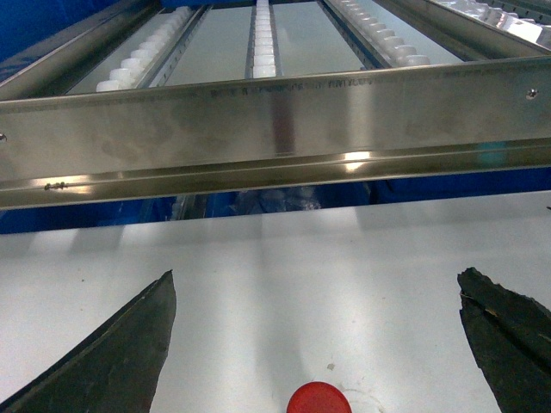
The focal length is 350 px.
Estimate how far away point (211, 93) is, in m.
0.246
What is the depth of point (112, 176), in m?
0.291
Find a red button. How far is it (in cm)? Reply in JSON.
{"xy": [316, 396], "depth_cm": 20.4}
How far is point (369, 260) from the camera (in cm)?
35.2
